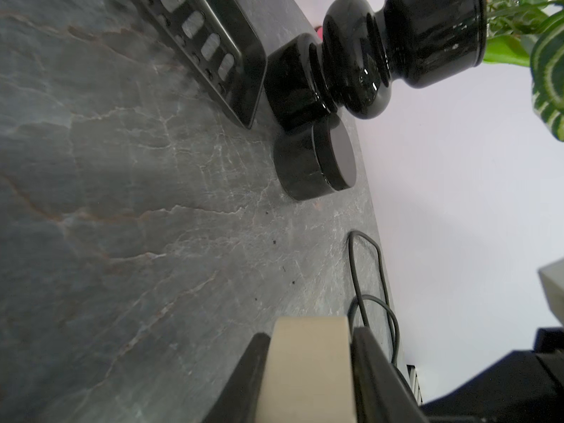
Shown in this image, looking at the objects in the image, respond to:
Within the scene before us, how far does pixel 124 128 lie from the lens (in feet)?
0.404

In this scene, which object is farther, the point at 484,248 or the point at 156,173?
the point at 484,248

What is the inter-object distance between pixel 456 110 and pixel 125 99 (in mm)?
607

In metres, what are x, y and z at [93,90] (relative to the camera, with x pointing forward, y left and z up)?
(0.115, 0.084, 0.051)

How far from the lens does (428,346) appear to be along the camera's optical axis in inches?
21.52

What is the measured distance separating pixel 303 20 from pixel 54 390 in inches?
18.17

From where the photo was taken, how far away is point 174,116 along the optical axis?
0.147 meters

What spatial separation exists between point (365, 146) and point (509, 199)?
0.320m

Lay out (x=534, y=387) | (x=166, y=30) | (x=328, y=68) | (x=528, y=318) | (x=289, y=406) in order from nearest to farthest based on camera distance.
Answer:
(x=289, y=406)
(x=534, y=387)
(x=166, y=30)
(x=328, y=68)
(x=528, y=318)

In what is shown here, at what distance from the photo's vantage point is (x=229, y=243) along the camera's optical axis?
16.2 centimetres

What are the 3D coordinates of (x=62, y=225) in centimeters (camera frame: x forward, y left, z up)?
(9.8, 8.2, -0.5)

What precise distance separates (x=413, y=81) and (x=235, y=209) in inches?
7.27

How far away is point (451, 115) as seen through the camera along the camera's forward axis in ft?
1.618

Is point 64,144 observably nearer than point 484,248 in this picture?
Yes

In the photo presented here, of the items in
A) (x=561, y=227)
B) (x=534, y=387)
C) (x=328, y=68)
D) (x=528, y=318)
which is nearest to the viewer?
(x=534, y=387)

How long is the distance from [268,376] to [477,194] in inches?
23.59

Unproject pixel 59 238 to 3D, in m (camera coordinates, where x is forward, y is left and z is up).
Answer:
(0.097, 0.081, -0.009)

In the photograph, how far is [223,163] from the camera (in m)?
0.172

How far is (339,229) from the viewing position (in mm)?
329

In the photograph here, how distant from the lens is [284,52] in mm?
232

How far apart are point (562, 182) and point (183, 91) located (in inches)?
25.98

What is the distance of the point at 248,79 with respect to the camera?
0.194m

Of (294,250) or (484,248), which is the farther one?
(484,248)
